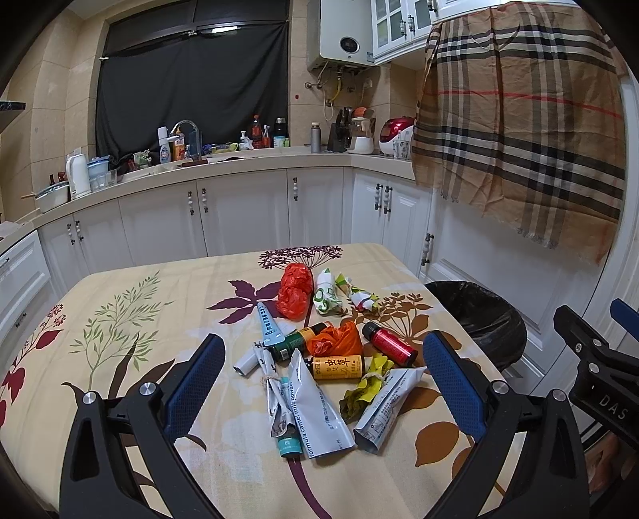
**Point to a green bottle, then give the depth in cm.**
column 294, row 342, 25.5 centimetres

**I'd like the distance from the camera to the spot at column 372, row 274. I need it in cm.**
42.0

**At which pixel can you see the floral tablecloth, and how far away, in cm?**
column 132, row 318, 29.4 centimetres

**From the camera, how far is the spot at column 286, row 222? I need it in cm.**
122.6

**What distance is there between the spot at column 168, row 318 and the yellow bottle at column 337, row 367? I need it in cm.**
25.7

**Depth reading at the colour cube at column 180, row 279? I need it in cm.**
No colour cube in view

